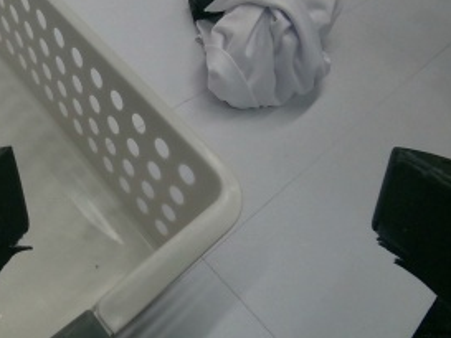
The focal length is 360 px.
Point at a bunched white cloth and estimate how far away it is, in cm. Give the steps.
Position in the image: (270, 45)
Edge pixels: (204, 51), (324, 51)
Size in the image = 324 - 204 = 120 px
Actual size ~ 8.2 cm
Depth = focal length * actual size / size in the image = 360 * 8.2 / 120 = 24.6 cm
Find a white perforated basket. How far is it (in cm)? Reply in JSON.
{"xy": [187, 188], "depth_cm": 14.4}
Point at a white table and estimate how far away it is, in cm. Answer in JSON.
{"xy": [326, 267], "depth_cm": 21.1}
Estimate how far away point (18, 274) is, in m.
0.176
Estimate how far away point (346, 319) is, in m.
0.197
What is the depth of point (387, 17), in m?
0.369
